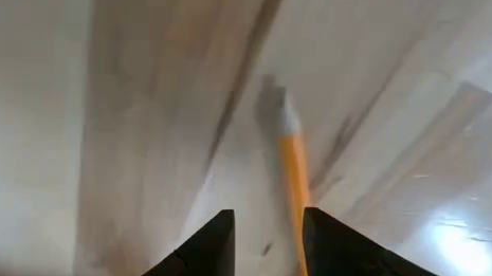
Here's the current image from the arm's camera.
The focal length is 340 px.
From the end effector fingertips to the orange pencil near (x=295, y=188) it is 1.7 cm.
